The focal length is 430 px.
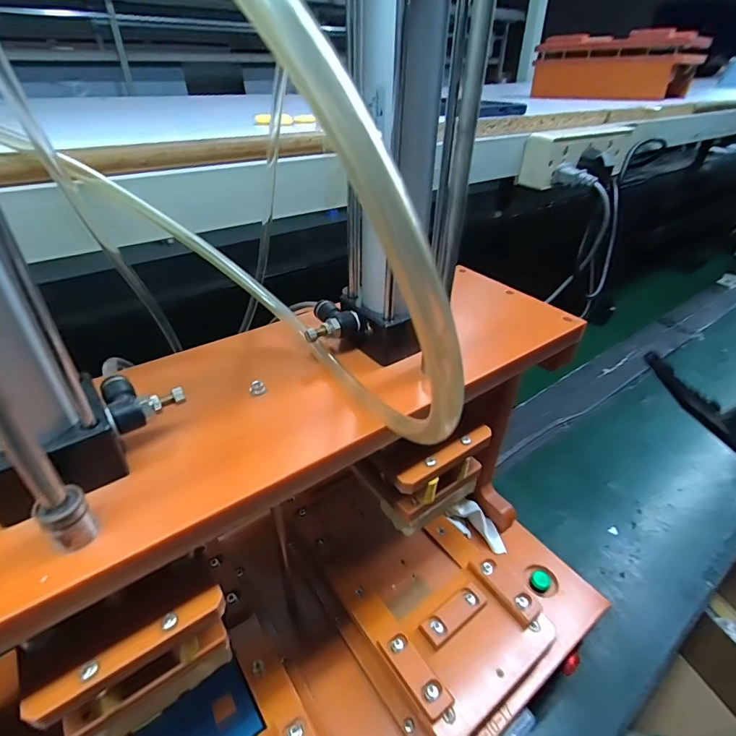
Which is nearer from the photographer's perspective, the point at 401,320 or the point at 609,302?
the point at 401,320

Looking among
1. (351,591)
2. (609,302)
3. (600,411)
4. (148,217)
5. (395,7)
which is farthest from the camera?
(609,302)

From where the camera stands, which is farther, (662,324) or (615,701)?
(662,324)

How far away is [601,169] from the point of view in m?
0.472

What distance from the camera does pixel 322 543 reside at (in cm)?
37.3

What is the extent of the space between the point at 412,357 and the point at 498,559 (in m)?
0.264

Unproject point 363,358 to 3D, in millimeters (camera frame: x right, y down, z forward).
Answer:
(-3, -6, 255)

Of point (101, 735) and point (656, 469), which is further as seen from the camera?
point (656, 469)

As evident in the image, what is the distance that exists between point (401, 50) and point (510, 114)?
1.079 ft

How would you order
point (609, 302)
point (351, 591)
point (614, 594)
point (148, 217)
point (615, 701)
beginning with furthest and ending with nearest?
point (609, 302) → point (614, 594) → point (615, 701) → point (351, 591) → point (148, 217)

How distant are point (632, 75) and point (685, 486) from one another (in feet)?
2.151

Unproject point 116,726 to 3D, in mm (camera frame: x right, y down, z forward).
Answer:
(-112, 160, 193)

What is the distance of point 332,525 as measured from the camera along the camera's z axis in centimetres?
39.0

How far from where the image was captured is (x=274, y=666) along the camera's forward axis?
11.94 inches

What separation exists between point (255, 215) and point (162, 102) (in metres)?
0.077

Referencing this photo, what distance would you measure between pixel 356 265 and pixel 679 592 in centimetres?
56.7

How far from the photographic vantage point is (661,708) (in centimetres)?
88.6

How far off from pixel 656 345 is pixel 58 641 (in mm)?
1155

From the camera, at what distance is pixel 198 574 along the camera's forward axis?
0.654 feet

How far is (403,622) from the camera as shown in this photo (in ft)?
1.066

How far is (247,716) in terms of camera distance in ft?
0.926

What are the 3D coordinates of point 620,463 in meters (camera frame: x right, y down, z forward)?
(0.390, 0.147, 0.666)

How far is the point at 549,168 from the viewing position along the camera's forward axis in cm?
45.2
